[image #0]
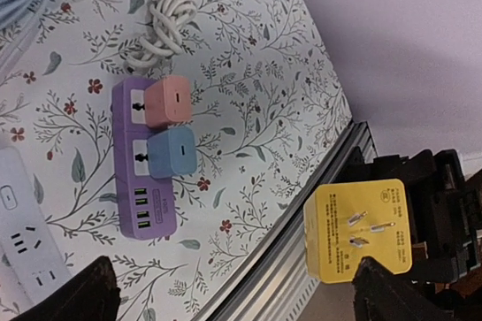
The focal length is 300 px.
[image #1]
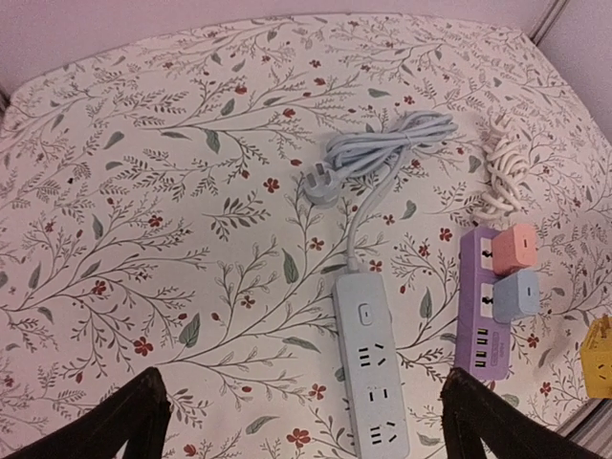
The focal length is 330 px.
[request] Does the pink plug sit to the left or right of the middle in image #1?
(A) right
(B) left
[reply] (A)
